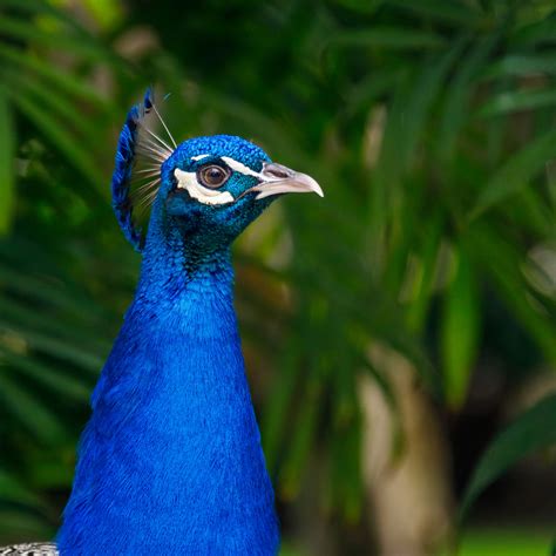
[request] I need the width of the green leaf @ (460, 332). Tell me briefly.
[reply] About 4cm, judging by the image.
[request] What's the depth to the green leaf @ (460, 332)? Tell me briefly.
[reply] About 216cm.
